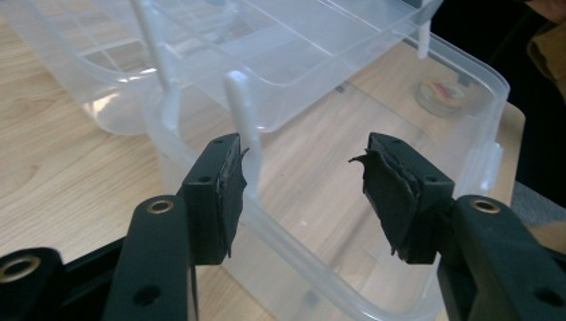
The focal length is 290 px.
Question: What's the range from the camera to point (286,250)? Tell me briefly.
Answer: The depth is 12.9 centimeters.

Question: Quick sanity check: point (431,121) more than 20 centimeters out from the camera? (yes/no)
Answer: yes

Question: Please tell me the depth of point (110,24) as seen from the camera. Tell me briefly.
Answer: The depth is 36.0 centimeters.

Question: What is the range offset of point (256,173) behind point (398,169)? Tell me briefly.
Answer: 4.6 centimeters behind.

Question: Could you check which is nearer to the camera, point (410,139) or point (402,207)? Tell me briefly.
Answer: Point (402,207), by the look of it.

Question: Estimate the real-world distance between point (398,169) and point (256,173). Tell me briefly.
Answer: Somewhere around 6.6 centimeters.

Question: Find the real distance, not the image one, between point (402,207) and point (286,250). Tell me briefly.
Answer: Best guess: 6.2 centimeters.

